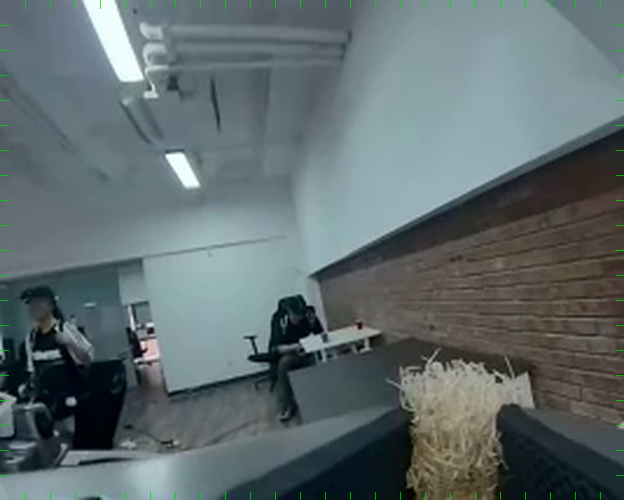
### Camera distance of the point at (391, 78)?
The point at (391, 78) sits about 157cm away.

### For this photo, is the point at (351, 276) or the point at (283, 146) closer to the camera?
Should be the point at (351, 276).

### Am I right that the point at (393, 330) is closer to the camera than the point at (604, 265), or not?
no

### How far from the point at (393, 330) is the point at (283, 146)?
That's roughly 279cm.

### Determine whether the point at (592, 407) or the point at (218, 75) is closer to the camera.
The point at (592, 407), it seems.

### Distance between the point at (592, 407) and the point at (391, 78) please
My estimate is 161cm.

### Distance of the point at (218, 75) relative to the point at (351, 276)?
Straight line: 214cm.

